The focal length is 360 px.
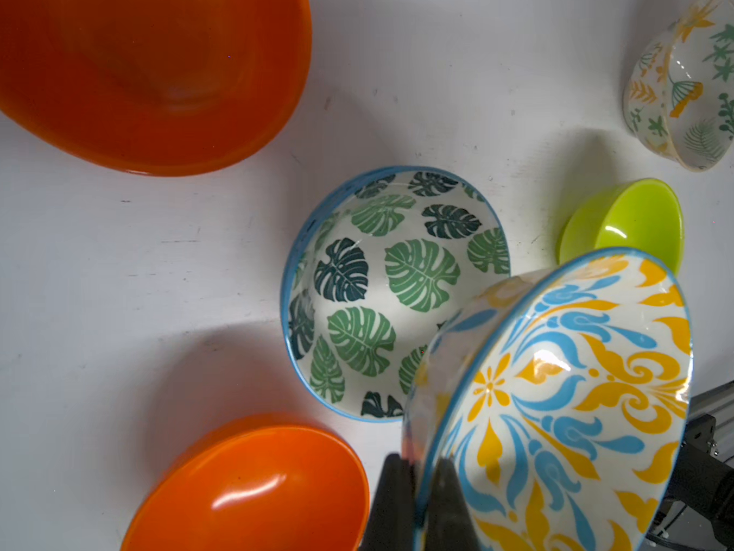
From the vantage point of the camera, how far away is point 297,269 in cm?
15.7

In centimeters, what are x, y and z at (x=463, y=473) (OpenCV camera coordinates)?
(3.9, 7.4, 14.5)

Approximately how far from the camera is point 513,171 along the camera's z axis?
0.862ft

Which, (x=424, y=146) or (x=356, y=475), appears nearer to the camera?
(x=356, y=475)

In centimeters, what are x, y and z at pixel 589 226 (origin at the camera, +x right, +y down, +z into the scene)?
(15.9, -3.3, 23.9)

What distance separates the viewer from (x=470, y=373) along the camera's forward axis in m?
0.078

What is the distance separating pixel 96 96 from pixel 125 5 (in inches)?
1.55

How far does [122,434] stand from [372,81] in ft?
0.747

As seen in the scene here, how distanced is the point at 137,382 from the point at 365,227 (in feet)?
0.462

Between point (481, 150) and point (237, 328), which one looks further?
point (481, 150)

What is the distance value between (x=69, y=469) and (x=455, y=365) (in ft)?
0.733

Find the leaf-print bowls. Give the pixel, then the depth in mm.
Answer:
(392, 291), 226 mm

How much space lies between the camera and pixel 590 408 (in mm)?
139

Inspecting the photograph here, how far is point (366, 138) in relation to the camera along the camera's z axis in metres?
0.224

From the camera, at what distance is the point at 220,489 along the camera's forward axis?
0.218 meters

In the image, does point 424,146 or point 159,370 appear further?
point 424,146

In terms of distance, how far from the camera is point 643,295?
0.370 ft

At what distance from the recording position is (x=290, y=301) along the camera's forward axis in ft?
0.527
